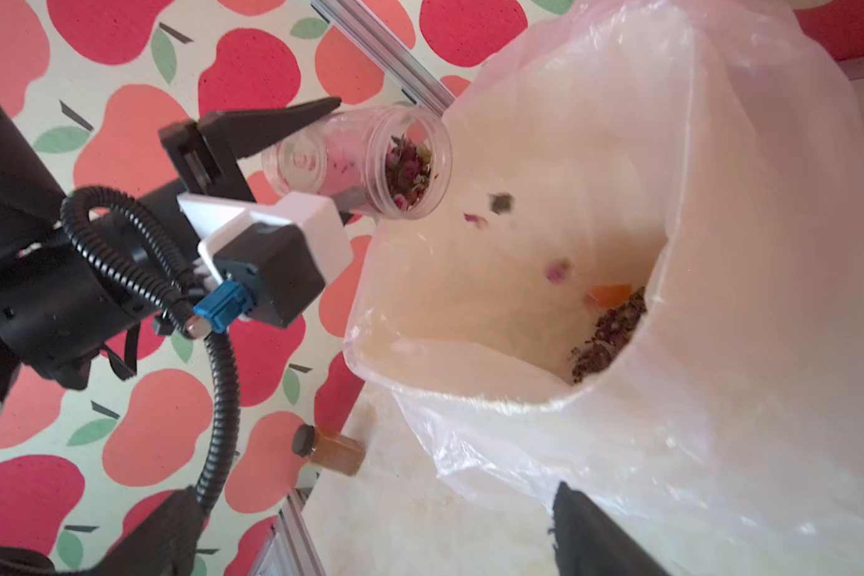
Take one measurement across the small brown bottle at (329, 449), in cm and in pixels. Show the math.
True size ≈ 11.4 cm
Edge pixels: (294, 438), (362, 460)
Size in pixels = √((362 - 294)² + (460 - 438)²) = 71 px
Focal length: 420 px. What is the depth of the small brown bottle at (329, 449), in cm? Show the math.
Distance = focal length × true size / size in pixels = 420 × 11.4 / 71 = 67.4 cm
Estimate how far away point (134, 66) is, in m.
0.580
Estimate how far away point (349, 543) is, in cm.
60.1
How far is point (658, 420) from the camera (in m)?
0.149
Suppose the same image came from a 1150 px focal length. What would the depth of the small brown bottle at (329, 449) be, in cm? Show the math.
Distance = focal length × true size / size in pixels = 1150 × 11.4 / 71 = 184.6 cm
